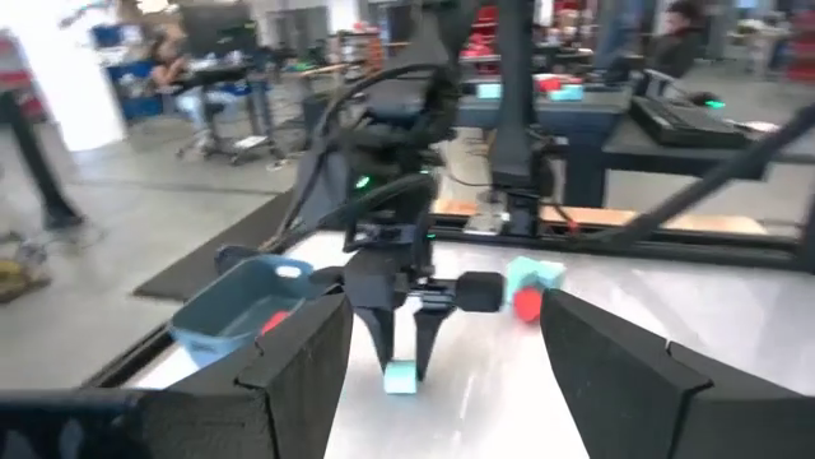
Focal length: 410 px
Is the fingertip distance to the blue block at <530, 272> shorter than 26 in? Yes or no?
Yes
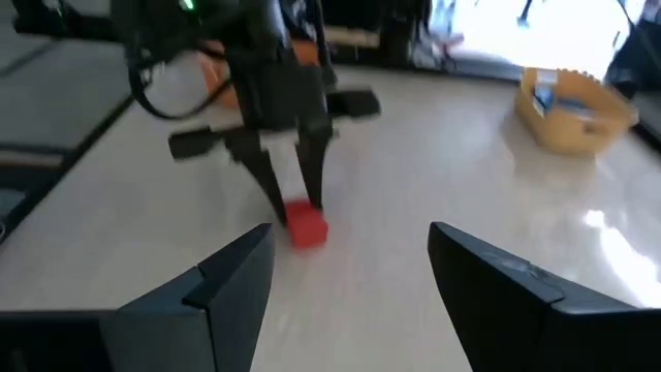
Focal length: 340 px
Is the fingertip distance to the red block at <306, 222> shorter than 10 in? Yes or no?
Yes
